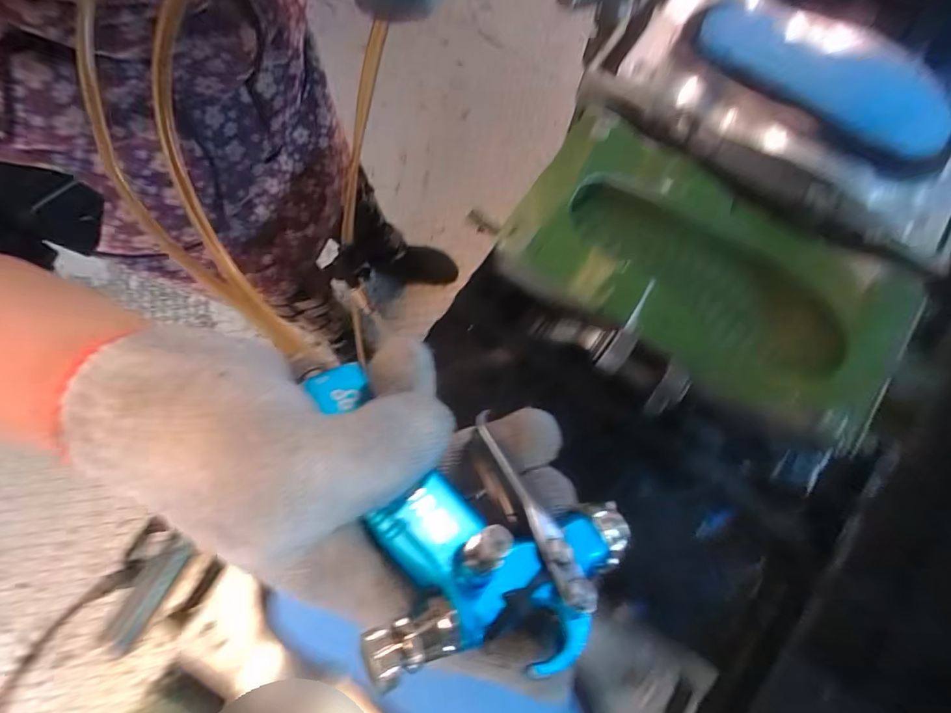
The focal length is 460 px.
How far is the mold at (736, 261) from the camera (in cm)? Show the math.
Edge pixels: (526, 192), (891, 382)
True size ≈ 37.6 cm
Size in the image = √((891 - 526)² + (382 - 192)²) = 411 px
Depth = focal length · true size / size in the image = 460 · 37.6 / 411 = 42.1 cm
